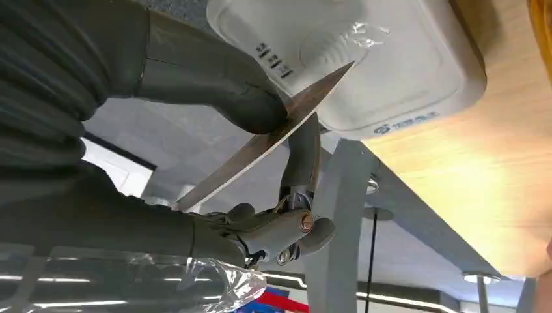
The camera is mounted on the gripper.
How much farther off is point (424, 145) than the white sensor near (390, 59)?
My estimate is 3.9 in.

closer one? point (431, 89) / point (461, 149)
Point (431, 89), by the look of it.

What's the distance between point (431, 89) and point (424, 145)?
It's about 4.1 in.

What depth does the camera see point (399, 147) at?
Close to 9.2 in.

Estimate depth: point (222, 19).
Roughly 5.1 in from the viewpoint.

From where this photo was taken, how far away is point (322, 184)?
About 54.4 in from the camera.

